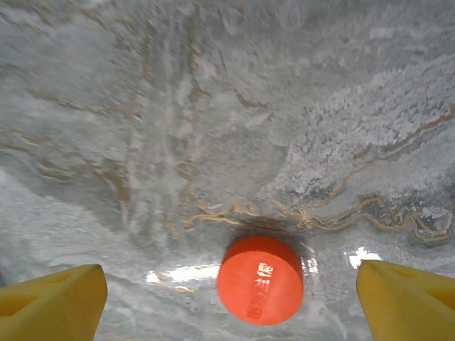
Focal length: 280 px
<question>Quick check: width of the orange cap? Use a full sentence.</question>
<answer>A gripper closing on the orange cap needs an opening of about 49 mm.</answer>
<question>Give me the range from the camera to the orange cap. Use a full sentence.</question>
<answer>The estimated depth of the orange cap from the camera is 157 mm.</answer>
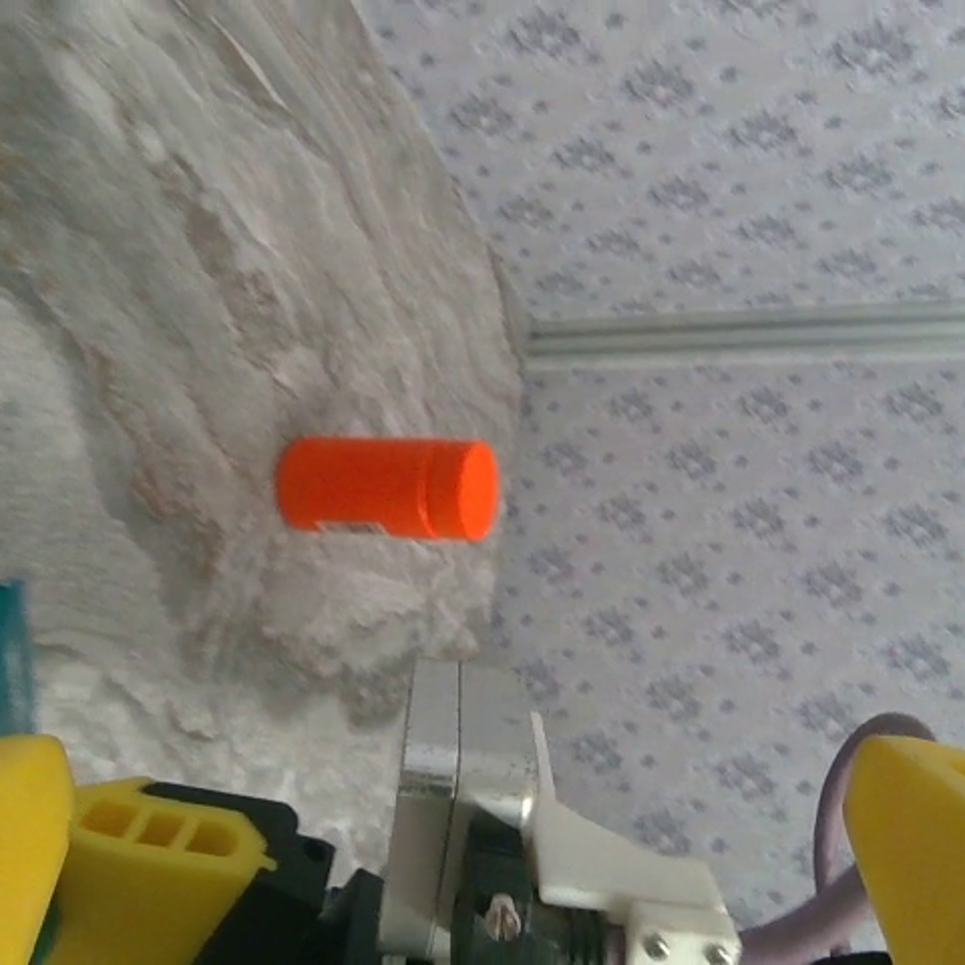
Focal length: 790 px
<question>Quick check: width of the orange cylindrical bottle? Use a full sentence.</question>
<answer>A gripper closing on the orange cylindrical bottle needs an opening of about 48 mm.</answer>
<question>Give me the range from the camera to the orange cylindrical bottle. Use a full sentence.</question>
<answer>The estimated depth of the orange cylindrical bottle from the camera is 392 mm.</answer>
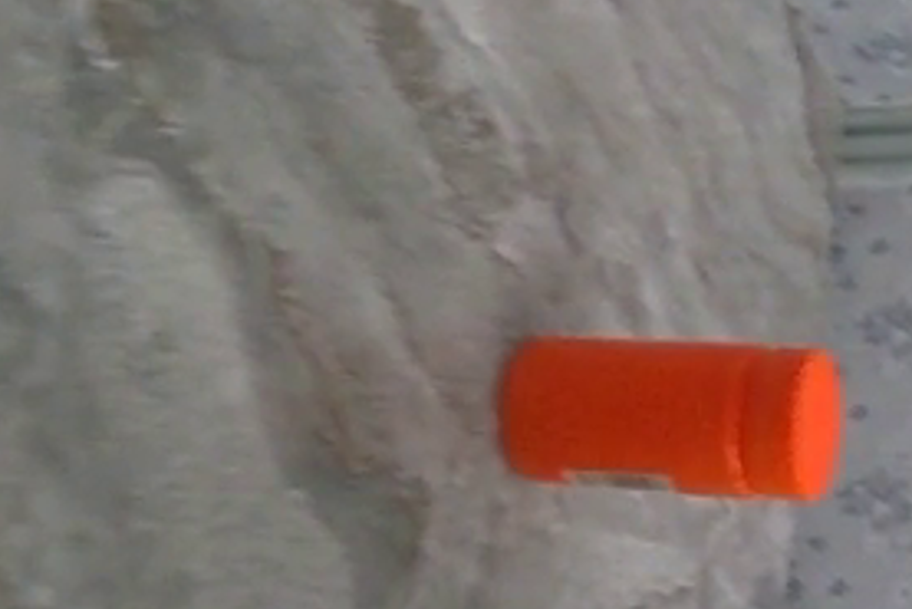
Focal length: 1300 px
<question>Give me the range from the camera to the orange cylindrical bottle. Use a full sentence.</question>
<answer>The estimated depth of the orange cylindrical bottle from the camera is 422 mm.</answer>
